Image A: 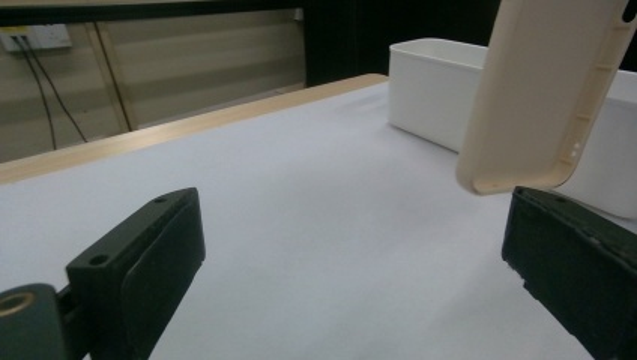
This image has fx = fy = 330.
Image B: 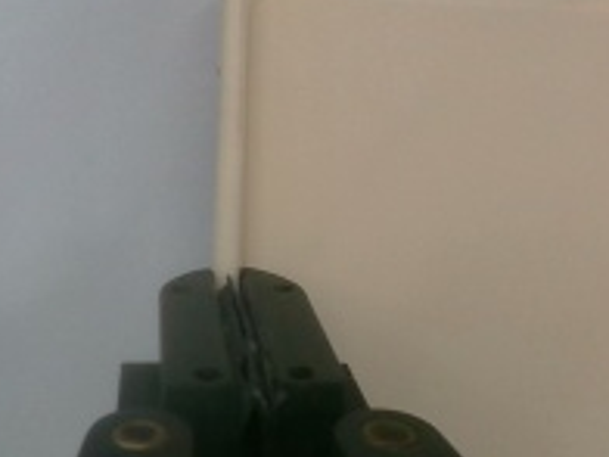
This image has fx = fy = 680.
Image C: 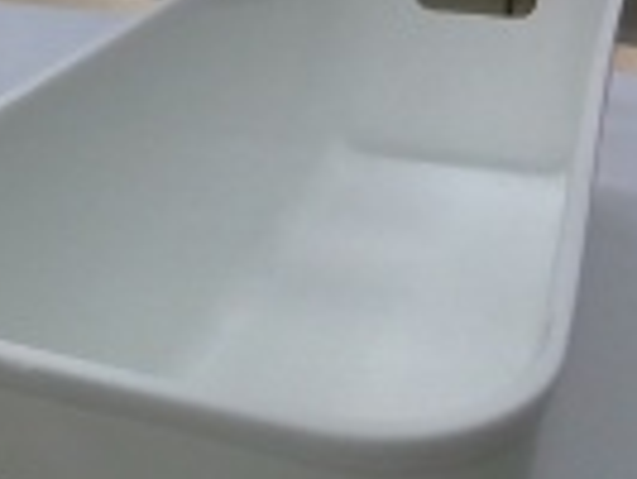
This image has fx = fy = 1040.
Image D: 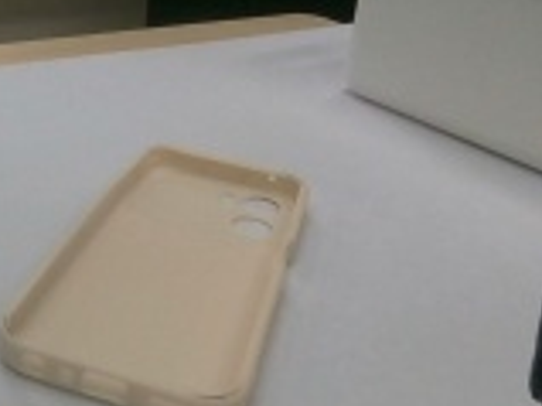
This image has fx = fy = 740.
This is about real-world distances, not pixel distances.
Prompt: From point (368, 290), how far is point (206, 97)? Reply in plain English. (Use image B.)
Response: Around 7.4 cm, point to point.

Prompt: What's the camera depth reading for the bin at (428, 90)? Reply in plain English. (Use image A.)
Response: About 34.5 cm from the camera.

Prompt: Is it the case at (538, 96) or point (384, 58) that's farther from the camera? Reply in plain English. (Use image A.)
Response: I think point (384, 58).

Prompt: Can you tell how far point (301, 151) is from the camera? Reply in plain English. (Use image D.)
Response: About 41.5 cm.

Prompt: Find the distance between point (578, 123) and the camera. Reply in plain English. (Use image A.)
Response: Estimated at 18.5 cm.

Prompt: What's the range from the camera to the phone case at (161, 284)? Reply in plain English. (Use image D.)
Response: It's about 27.8 cm away.

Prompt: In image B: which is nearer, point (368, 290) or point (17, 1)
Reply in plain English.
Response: Going with point (368, 290).

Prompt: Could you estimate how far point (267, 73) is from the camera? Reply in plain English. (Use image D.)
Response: Close to 52.1 cm.

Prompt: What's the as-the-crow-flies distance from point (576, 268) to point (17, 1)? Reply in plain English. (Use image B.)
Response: approx 13.7 cm

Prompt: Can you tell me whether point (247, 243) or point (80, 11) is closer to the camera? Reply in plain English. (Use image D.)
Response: point (247, 243)

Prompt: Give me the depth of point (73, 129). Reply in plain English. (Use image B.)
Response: 15.1 cm.

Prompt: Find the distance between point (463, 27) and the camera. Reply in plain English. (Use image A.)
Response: Its depth is about 95.9 cm.

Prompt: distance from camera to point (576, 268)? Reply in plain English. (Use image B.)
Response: 11.3 cm.

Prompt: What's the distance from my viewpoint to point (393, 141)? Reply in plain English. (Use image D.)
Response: Around 45.1 cm.

